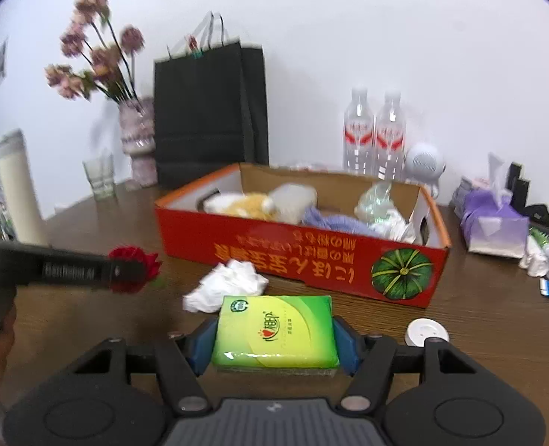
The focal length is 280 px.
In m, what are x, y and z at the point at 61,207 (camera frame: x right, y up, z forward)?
(-1.055, 0.112, 1.088)

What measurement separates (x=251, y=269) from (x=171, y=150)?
444 mm

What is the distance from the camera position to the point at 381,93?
488 millimetres

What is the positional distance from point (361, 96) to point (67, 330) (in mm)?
579

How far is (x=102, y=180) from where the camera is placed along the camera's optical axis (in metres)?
0.59

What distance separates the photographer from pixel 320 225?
0.31 m

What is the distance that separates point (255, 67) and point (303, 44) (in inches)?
4.49

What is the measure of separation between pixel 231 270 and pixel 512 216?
369mm

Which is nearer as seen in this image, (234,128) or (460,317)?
(460,317)

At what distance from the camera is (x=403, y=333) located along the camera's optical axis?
20.9 centimetres

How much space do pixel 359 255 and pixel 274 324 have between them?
14.3cm

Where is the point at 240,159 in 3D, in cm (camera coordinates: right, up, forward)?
(-6.6, 12.4, 53.2)

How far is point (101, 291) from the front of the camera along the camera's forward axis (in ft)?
0.88

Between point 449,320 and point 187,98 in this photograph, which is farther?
point 187,98

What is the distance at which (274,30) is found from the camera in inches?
19.93

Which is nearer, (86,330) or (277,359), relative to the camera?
(277,359)

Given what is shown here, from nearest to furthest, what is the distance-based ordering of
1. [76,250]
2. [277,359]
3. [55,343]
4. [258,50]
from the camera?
[277,359] → [55,343] → [76,250] → [258,50]

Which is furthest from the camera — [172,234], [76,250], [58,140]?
[58,140]

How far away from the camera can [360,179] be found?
0.42 metres

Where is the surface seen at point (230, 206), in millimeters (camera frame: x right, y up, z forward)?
(-54, 21, 344)

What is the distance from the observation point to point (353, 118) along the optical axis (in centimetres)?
48.8

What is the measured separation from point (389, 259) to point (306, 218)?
123 mm

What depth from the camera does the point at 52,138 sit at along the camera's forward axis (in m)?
0.93
